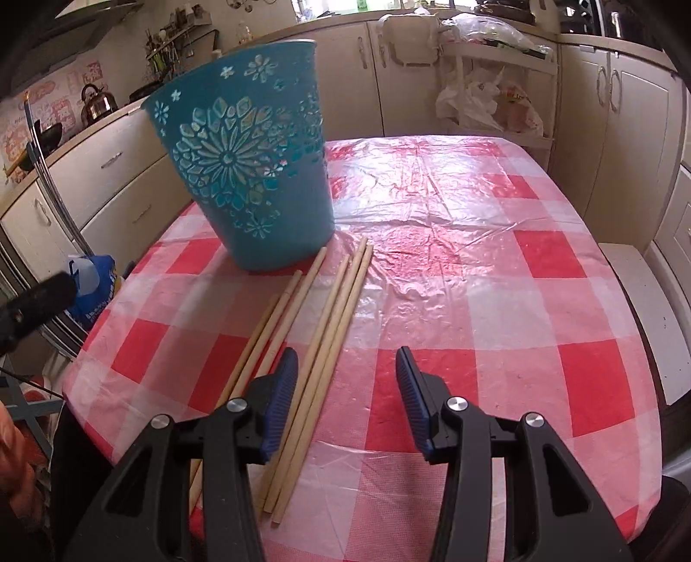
- Which has the lower depth value, the surface at [425, 241] or the surface at [452, 338]?
- the surface at [452, 338]
- Along the viewing direction, how far away is the surface at [194, 117]?
- about 10.1 centimetres
- When you look at this photo, can you tell me which of the two, the surface at [134, 237] or the surface at [283, 399], is positioned farther away from the camera that took it?
- the surface at [134, 237]
- How far away from the viewer does the surface at [210, 273] sit?
- about 21.8 centimetres
- please estimate depth for the surface at [479, 127]
- about 62.3 centimetres
